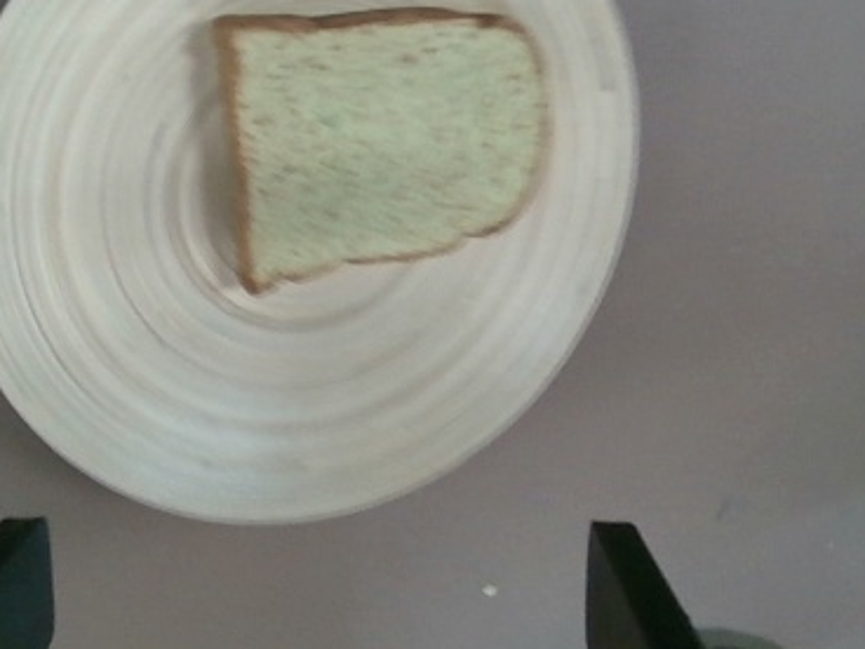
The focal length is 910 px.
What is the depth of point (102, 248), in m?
0.38
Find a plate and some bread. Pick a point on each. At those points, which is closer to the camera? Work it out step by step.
Plate: at (313, 398), depth ≈ 43.9 cm
Bread: at (386, 128), depth ≈ 39.3 cm
Compare the depths: 39.3 < 43.9
Closer: bread
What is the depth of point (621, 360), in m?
0.54
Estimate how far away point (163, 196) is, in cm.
38.8
